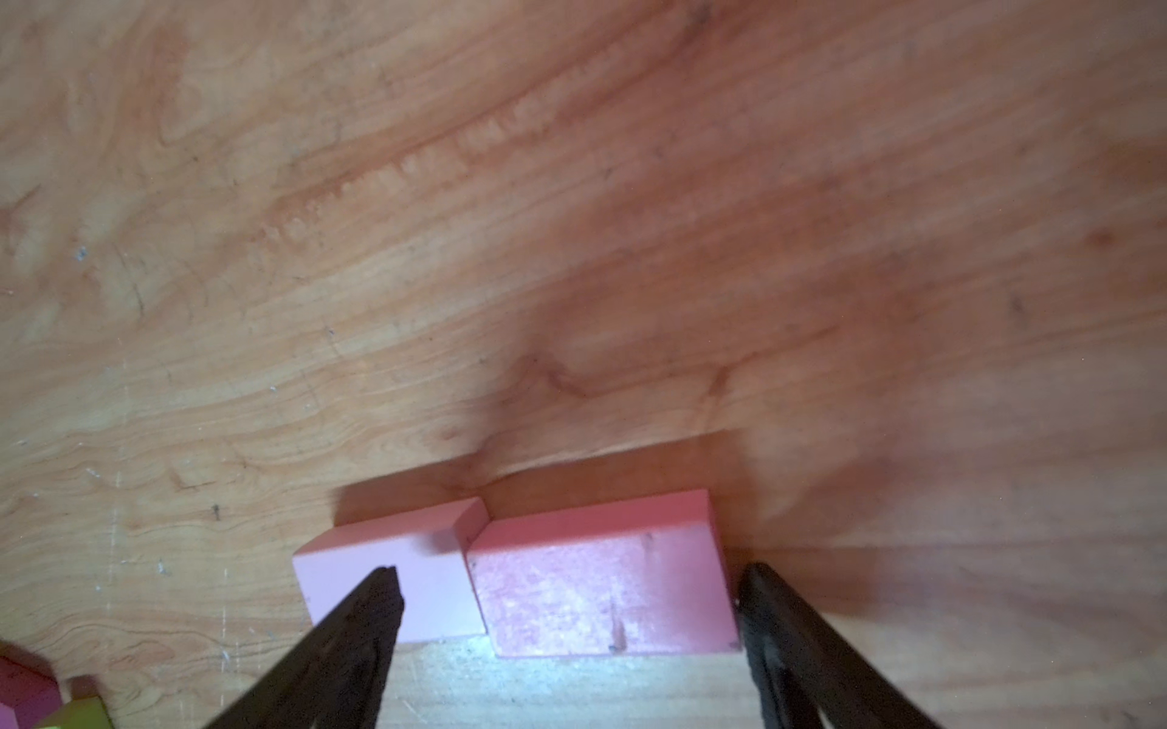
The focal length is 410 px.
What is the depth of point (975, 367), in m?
0.081
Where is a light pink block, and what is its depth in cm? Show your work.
Position in the image: (593, 581)
Edges: (481, 605), (723, 568)
Size in pixels = √((723 - 481)² + (605 - 568)²) = 245 px
Real size ≈ 5.9 cm
Depth = focal length · real size / size in pixels = 410 · 5.9 / 245 = 9.9 cm
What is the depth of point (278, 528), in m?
0.147
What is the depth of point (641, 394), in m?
0.101
